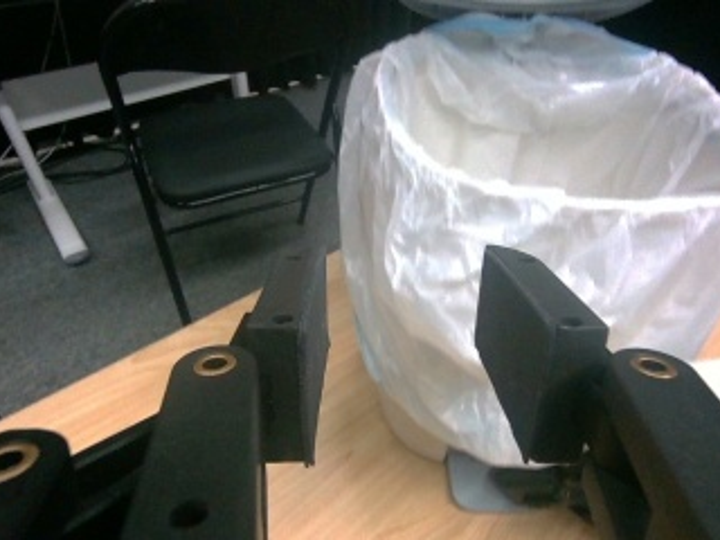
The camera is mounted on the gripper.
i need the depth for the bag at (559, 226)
0.186 m
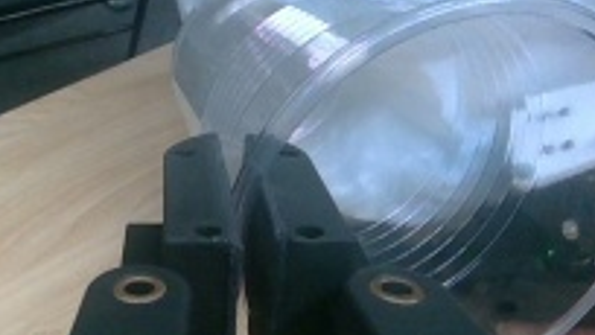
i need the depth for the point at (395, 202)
0.197 m
